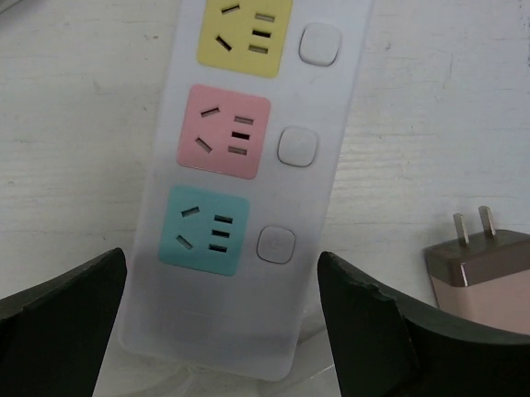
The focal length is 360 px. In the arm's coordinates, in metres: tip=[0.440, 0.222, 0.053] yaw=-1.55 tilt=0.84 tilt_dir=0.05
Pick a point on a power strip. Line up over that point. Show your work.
Power strip: at (263, 73)
Spot straight below the gripper: (221, 259)
Gap right in the picture: about 0.017 m
Gap up in the picture: about 0.077 m
Picture right, in the arm's axes = (cos(yaw), sin(yaw)) = (cos(-1.55), sin(-1.55)) = (0.021, -1.000)
Picture up, in the arm's axes = (-sin(yaw), cos(yaw)) = (1.000, 0.021)
Move = gap right * picture right + gap up * picture up = 0.017 * (0.021, -1.000) + 0.077 * (1.000, 0.021) = (0.077, -0.015) m
New position = tip + move = (0.440, 0.222) + (0.077, -0.015) = (0.517, 0.207) m
Distance to move = sqrt(0.077^2 + (-0.015)^2) = 0.078 m
Lined up before moving (within 0.02 m)? 0.078 >= 0.02, so no
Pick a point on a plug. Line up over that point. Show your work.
Plug: at (479, 270)
Spot straight below the gripper: (221, 259)
Gap right in the picture: about 0.113 m
Gap up in the picture: about -0.005 m
Picture right, in the arm's axes = (cos(yaw), sin(yaw)) = (cos(-1.55), sin(-1.55)) = (0.021, -1.000)
Picture up, in the arm's axes = (-sin(yaw), cos(yaw)) = (1.000, 0.021)
Move = gap right * picture right + gap up * picture up = 0.113 * (0.021, -1.000) + (-0.005) * (1.000, 0.021) = (-0.003, -0.113) m
New position = tip + move = (0.440, 0.222) + (-0.003, -0.113) = (0.437, 0.109) m
Distance to move = sqrt((-0.003)^2 + (-0.113)^2) = 0.113 m
Lined up before moving (within 0.02 m)? 0.113 >= 0.02, so no
